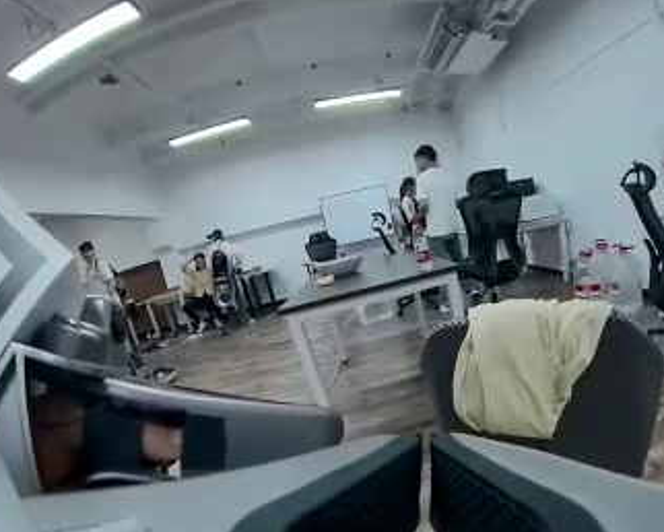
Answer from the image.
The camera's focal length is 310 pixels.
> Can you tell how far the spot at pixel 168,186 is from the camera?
18.1 ft.
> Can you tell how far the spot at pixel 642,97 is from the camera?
4.4 ft.
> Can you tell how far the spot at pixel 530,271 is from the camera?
10.8 ft.
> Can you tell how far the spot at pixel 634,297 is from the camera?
5.0 ft.
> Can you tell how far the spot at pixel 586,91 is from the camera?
6.2 ft.
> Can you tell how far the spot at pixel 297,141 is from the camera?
17.0 ft.
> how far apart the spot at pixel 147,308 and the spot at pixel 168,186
7.0 ft.
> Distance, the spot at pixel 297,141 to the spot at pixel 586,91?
14.0 ft.
